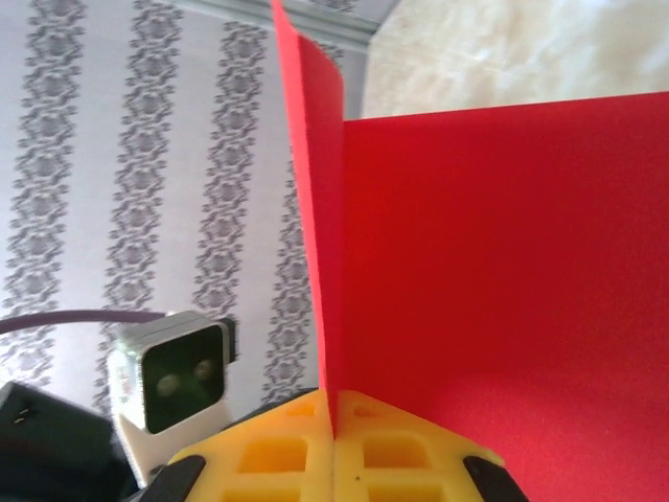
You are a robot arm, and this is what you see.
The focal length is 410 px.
nearer of the spot at (172, 383) and the spot at (104, 359) = The spot at (172, 383).
range to the patterned wall @ (158, 157) = 26.0 in.
far object the spot at (144, 346) vs the spot at (0, 72) = The spot at (0, 72).
the spot at (313, 396) range from camera = 3.3 in.
